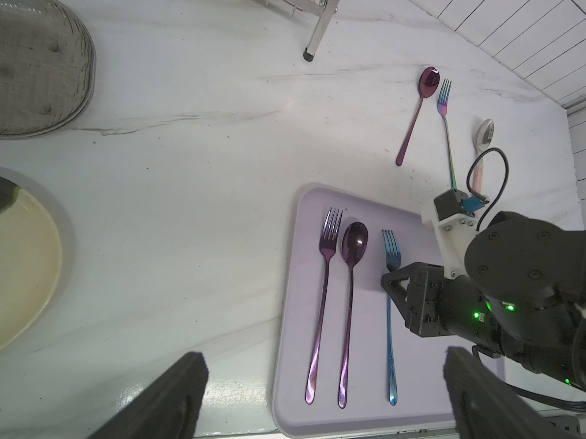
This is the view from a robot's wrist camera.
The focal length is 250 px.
Considering only straight-line distance, is the purple fork seen at 326,243 within 0.5 m of the gripper's fingertips?
Options: No | Yes
=> Yes
Would moving right or moving left take the gripper toward the purple spoon seen at 353,243?
Options: left | right
=> right
